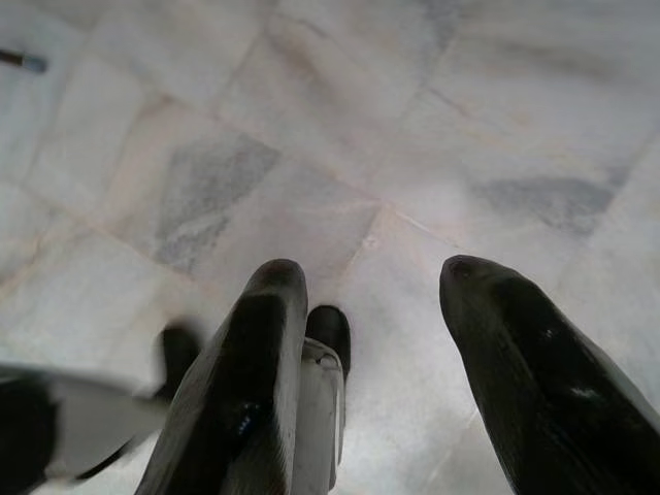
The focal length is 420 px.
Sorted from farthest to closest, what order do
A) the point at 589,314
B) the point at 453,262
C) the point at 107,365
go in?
the point at 107,365 → the point at 589,314 → the point at 453,262

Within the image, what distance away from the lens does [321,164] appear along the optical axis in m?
0.652

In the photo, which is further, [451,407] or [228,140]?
[228,140]

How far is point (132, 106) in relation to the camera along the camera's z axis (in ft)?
2.317

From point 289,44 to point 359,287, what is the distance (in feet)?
1.337

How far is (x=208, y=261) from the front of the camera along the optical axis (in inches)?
26.11

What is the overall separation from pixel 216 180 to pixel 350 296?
283mm

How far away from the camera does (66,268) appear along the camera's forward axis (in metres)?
0.693

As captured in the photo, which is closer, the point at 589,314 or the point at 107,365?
the point at 589,314

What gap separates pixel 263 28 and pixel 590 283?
643 millimetres

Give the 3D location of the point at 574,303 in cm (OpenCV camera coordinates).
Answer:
(35.3, 8.3, 59.9)

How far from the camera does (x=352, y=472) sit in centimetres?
61.3

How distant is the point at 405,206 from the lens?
63.1 cm

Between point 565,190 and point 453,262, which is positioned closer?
point 453,262

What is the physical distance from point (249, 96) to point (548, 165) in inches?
18.73

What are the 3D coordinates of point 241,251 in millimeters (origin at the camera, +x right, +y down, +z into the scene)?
(-139, 9, 658)

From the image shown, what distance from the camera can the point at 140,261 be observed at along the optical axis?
0.677 meters

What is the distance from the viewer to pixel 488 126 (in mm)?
627

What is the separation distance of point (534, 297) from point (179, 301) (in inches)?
25.89

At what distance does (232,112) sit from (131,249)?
0.277 metres

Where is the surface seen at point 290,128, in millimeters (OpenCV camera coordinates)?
(-64, -187, 663)

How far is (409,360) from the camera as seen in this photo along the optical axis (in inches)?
24.17

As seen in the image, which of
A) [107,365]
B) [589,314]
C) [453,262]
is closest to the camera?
[453,262]
